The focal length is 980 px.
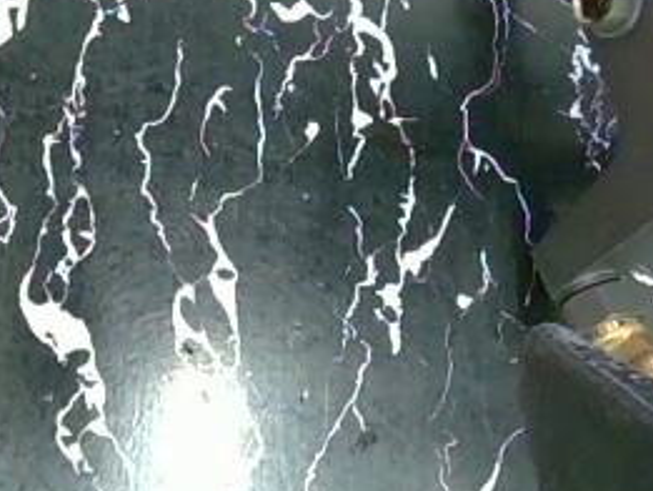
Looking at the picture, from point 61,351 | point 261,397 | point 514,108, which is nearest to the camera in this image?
point 61,351

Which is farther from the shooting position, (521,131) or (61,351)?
(521,131)

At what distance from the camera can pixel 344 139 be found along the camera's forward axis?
1.258 ft

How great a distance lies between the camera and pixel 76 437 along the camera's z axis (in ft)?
1.113

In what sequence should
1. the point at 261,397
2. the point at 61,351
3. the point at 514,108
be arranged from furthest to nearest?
the point at 514,108 > the point at 261,397 > the point at 61,351

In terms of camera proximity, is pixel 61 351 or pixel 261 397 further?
pixel 261 397

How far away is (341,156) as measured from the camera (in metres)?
0.382

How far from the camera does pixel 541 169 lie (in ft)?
1.348

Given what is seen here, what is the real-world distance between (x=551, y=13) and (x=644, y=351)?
0.481ft

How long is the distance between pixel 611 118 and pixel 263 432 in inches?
7.87

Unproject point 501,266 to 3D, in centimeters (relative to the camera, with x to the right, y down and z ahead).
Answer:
(7.0, 0.8, 40.0)

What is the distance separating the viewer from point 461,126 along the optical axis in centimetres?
40.1

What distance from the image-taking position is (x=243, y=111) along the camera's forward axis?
37.1 centimetres

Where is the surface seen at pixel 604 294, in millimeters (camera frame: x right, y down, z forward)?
(105, 18, 379)

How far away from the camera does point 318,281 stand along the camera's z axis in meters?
0.374

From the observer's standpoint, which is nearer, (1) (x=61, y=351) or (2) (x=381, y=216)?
(1) (x=61, y=351)

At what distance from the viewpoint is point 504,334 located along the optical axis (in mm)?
398

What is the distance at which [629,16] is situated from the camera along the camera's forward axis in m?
0.337

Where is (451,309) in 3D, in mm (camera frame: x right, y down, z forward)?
(49, 25, 391)

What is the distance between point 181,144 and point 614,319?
177mm

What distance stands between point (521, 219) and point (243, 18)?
0.139 meters

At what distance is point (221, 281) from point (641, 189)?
0.151m

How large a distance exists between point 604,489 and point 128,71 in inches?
10.99
